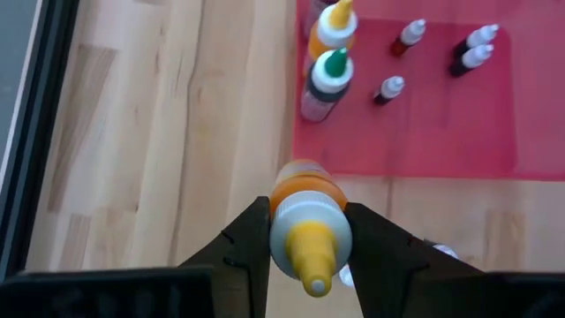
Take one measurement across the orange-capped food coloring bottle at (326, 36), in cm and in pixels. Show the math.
Physical size ≈ 3.4 cm
Opposite edges: (310, 32), (352, 43)
Apparent size = sqrt((352 - 310)^2 + (43 - 32)^2) = 43 px
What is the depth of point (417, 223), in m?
0.29
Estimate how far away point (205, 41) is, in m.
0.30
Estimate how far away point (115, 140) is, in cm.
28.6
